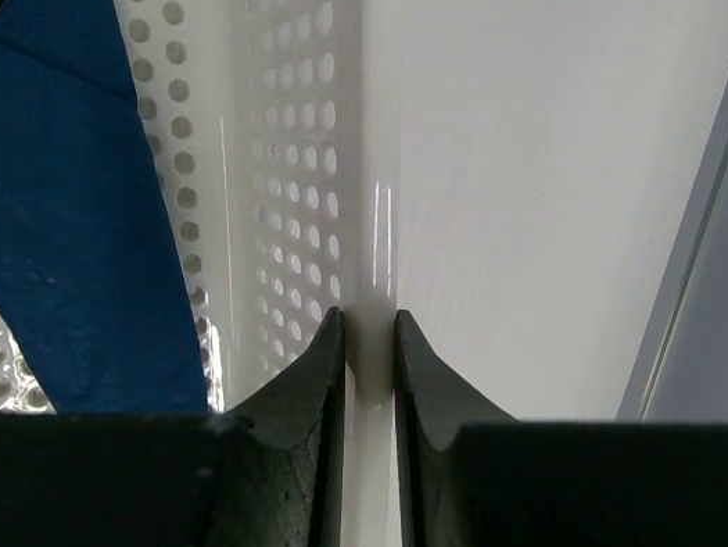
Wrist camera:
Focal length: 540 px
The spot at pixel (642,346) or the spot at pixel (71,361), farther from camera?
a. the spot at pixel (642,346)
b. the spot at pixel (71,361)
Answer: a
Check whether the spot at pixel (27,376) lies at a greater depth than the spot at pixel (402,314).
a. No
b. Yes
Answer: b
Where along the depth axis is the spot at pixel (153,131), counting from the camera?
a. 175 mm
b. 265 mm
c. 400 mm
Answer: a
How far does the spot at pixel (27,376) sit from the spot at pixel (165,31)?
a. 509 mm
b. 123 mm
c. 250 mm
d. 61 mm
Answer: b
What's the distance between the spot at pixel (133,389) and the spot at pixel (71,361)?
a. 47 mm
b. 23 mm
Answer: b
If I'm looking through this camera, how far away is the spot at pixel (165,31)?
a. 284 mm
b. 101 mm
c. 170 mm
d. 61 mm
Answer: c
